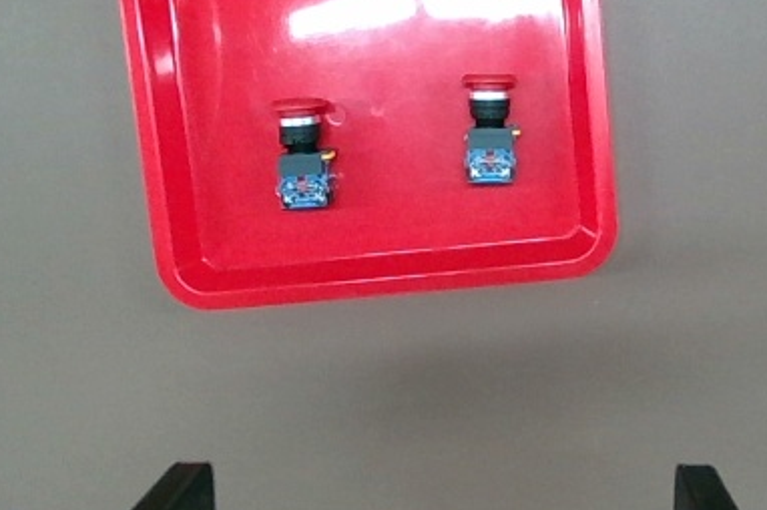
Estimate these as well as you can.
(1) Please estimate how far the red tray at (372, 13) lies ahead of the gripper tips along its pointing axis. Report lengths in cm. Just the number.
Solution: 41.5
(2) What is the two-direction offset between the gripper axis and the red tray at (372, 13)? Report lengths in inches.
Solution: left 3.2 and up 6.0
